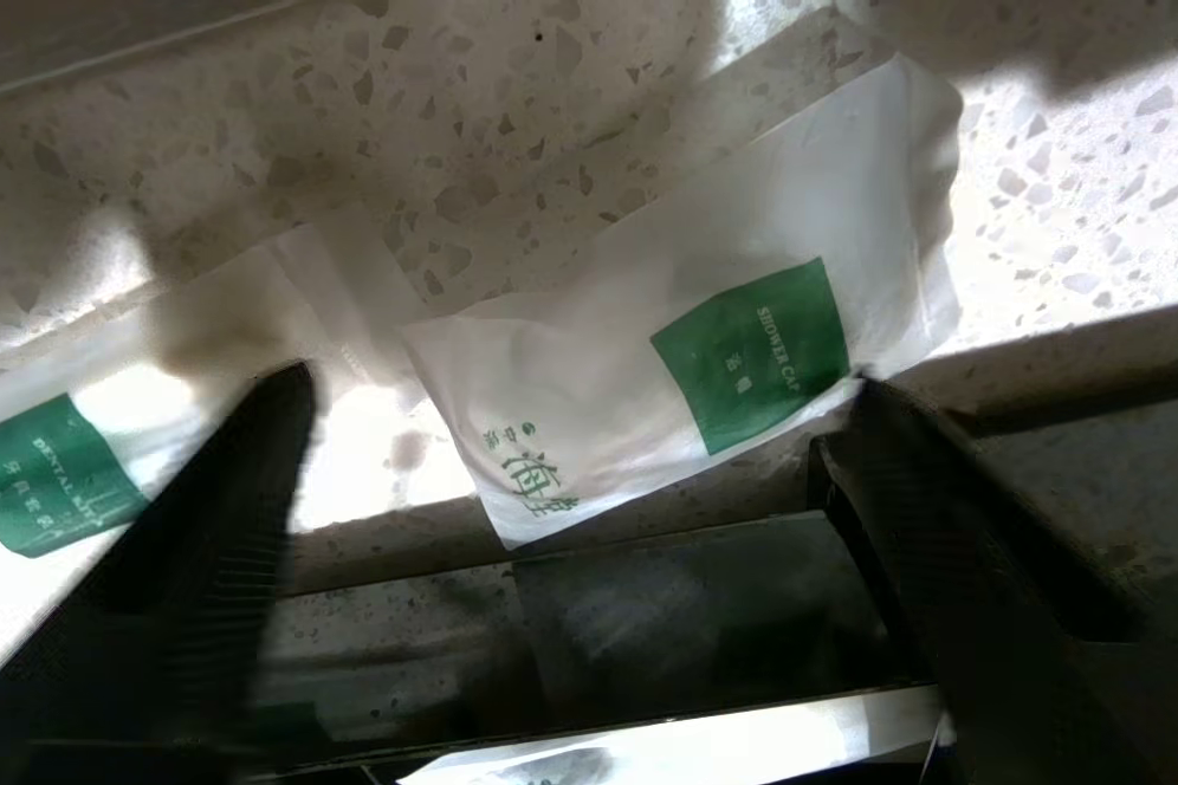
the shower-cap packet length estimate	89 mm
